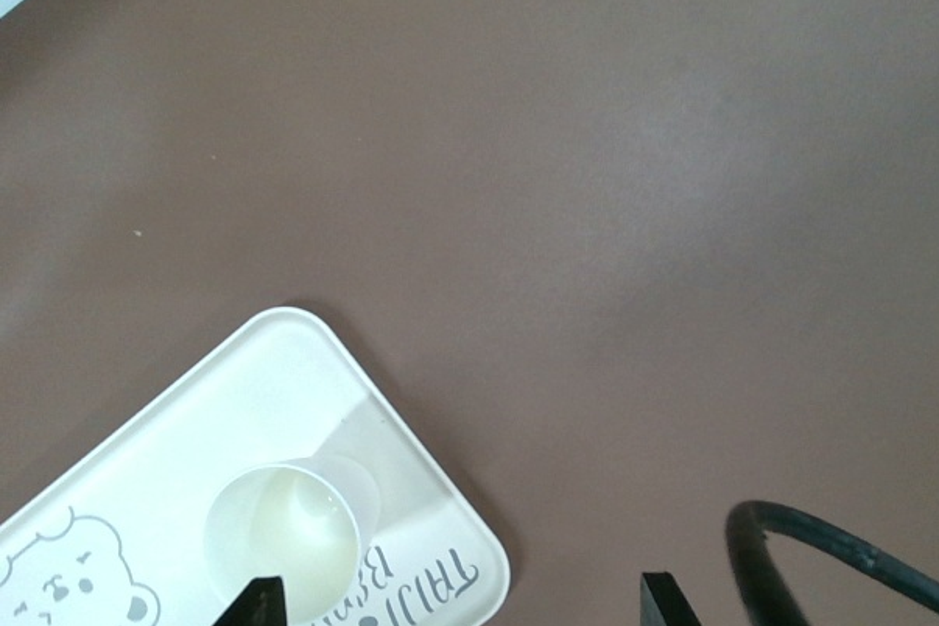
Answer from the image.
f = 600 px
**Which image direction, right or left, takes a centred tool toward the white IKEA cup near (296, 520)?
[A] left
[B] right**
A

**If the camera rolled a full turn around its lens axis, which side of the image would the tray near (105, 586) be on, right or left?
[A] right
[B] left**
B

